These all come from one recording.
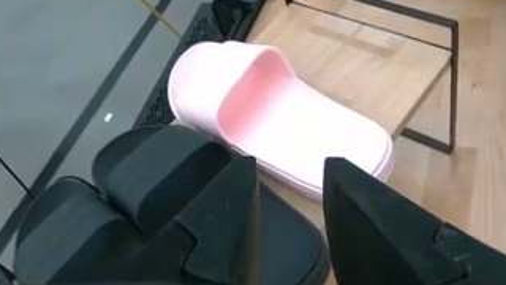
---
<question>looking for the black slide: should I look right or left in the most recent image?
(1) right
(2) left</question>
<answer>2</answer>
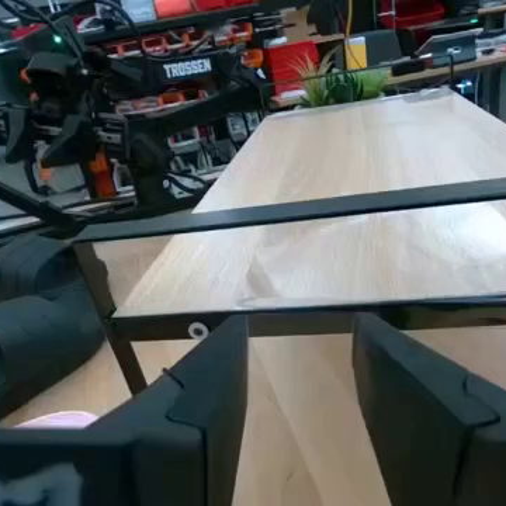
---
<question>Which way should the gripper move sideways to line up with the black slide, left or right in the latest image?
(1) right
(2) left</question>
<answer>2</answer>
